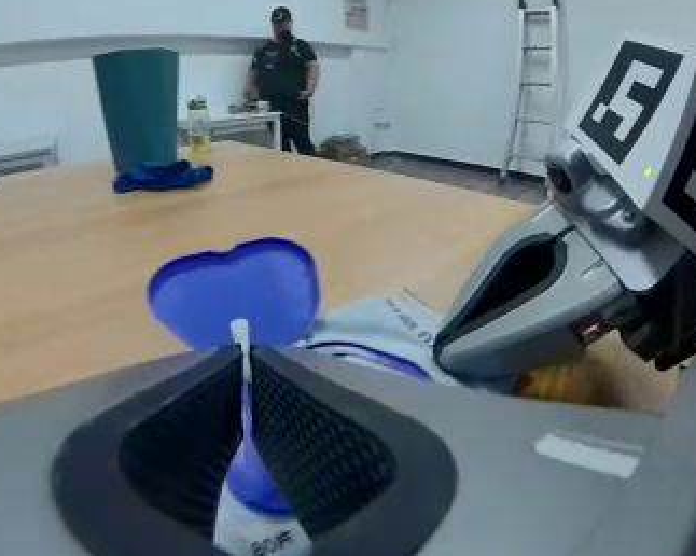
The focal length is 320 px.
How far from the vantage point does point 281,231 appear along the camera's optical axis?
386mm

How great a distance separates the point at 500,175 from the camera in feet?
10.990

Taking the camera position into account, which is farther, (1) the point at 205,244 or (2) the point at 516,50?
(2) the point at 516,50

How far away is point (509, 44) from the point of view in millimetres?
2869

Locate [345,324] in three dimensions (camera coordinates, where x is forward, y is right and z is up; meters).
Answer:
(0.199, -0.001, -0.027)

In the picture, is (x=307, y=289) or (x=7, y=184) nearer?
(x=307, y=289)

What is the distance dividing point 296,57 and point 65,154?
7.147 ft

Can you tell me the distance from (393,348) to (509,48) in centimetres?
398.8

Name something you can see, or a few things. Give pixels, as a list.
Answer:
- thin white wipe [242,339]

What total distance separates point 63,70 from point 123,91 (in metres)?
2.077

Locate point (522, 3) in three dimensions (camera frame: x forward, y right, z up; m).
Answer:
(2.529, 2.000, 2.536)

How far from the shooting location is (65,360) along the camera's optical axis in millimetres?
170

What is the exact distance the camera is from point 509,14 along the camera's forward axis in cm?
270.5

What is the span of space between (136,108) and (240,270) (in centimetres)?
60.7

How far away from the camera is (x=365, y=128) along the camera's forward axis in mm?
3923

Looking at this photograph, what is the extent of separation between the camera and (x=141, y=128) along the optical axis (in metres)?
0.551

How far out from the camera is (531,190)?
10.289 feet

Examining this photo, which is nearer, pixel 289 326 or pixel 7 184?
pixel 289 326
